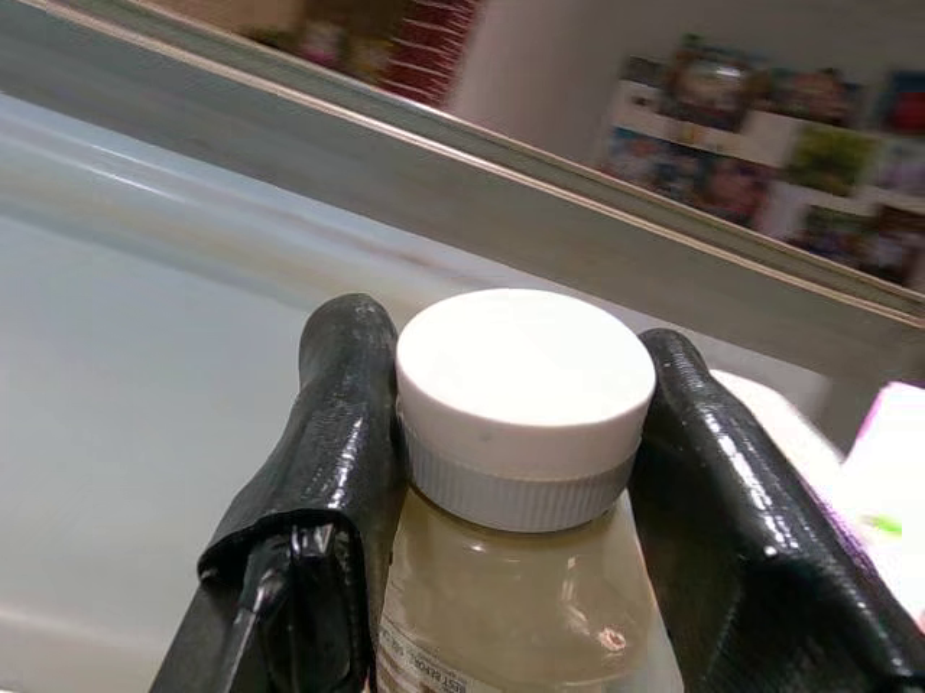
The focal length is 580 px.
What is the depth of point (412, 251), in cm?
21.3
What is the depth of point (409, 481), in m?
0.08
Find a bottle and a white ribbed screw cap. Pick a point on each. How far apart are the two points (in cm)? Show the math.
Bottle: at (512, 578), depth ≈ 7.8 cm
White ribbed screw cap: at (525, 390), depth ≈ 7.0 cm
Difference across the image ≈ 2.6 cm
Depth difference = 7.8 − 7.0 = 0.8 cm
Total distance = √(difference across the image² + depth difference²) = √(2.6² + 0.8²) = 2.7 cm
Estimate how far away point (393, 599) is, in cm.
8.5
